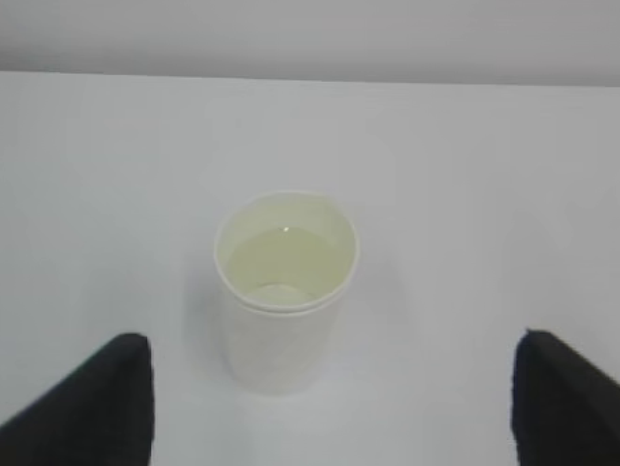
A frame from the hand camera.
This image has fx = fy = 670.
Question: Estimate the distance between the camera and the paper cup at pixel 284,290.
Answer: 0.368 m.

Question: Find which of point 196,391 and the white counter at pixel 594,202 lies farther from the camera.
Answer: The white counter at pixel 594,202.

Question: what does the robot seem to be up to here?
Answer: it looks like the open gripper is lining up to grab the cup.

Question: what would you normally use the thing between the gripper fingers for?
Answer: holding a drink

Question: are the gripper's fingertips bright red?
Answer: no, the fingertips at the bottom edges look black.

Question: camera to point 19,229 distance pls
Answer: 0.423 m.

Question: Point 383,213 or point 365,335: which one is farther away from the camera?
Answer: Point 383,213.

